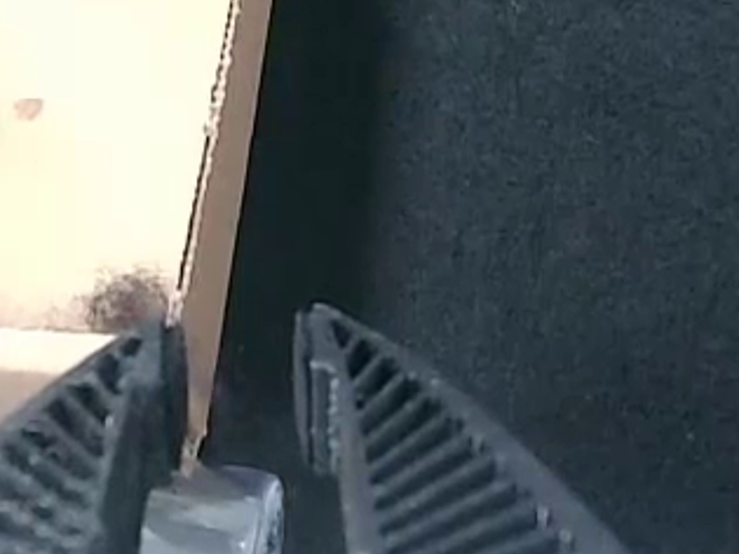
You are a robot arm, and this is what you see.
please estimate depth for the spot at pixel [339, 214]
I need it in centimetres. Leave out the unit.
22.4
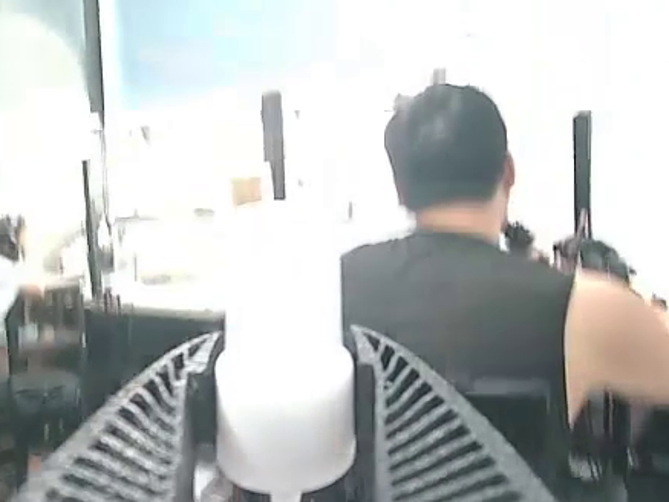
please estimate depth for the spot at pixel [666, 117]
I need it in centimetres. Leave out the unit.
182.7
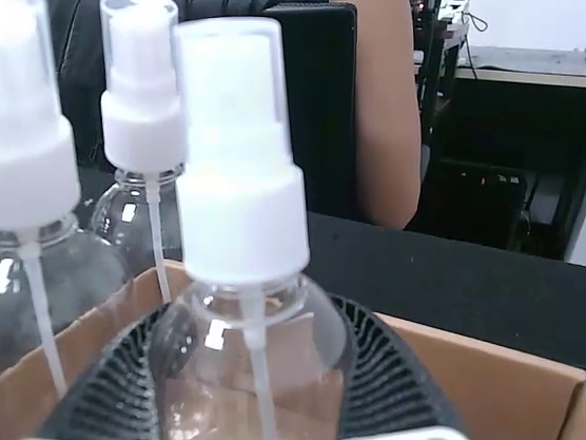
please estimate depth for the spot at pixel [282, 244]
I need it in centimetres. Leave out the unit.
9.6
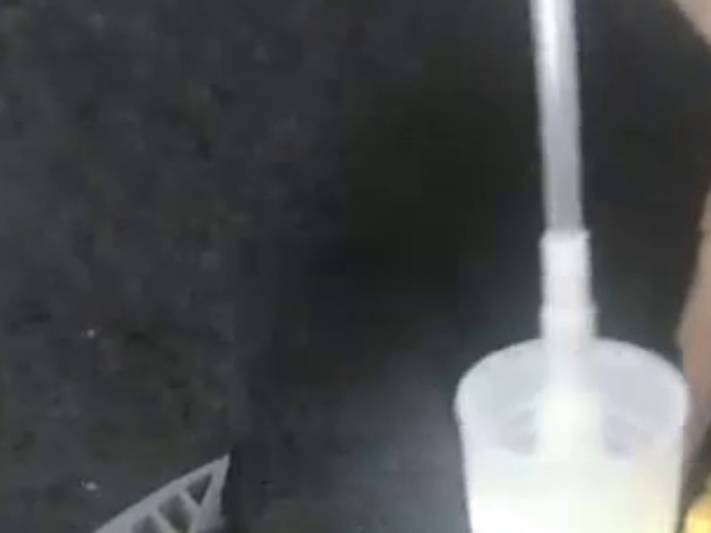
please estimate depth for the spot at pixel [157, 176]
I need it in centimetres. Leave out the unit.
12.9
